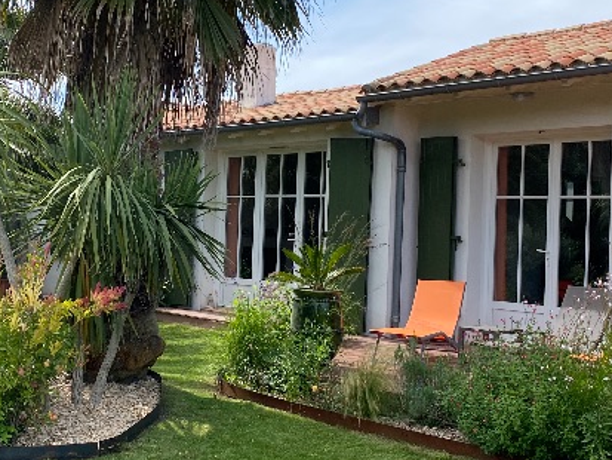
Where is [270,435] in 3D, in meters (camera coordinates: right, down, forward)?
(-0.27, 1.53, 6.09)

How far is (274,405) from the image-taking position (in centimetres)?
702

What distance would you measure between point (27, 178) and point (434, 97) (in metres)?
4.86

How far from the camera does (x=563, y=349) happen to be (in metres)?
5.52

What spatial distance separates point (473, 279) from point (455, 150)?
1.58 meters

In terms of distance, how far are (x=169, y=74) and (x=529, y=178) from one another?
4480 mm

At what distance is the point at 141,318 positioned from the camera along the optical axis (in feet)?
22.8

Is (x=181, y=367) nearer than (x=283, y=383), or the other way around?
(x=283, y=383)

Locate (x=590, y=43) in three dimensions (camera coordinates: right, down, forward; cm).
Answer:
(309, -203, 911)

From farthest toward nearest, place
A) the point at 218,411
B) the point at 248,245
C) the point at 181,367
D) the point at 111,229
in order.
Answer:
the point at 248,245 > the point at 181,367 > the point at 218,411 > the point at 111,229

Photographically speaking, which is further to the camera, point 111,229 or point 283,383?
point 283,383

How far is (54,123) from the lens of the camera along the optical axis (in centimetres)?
751

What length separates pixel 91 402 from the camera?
6378mm

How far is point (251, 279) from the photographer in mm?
12733

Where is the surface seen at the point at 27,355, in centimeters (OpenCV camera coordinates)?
(-184, 83, 530)

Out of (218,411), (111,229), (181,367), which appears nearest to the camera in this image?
(111,229)

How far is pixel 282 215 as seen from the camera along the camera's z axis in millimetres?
12290

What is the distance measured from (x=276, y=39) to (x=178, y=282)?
3.02 metres

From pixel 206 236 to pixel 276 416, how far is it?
160 centimetres

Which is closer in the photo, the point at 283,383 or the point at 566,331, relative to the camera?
the point at 566,331

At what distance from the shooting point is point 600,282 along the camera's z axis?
266 inches

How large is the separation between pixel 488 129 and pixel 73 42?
4.98m

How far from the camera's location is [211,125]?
27.3ft
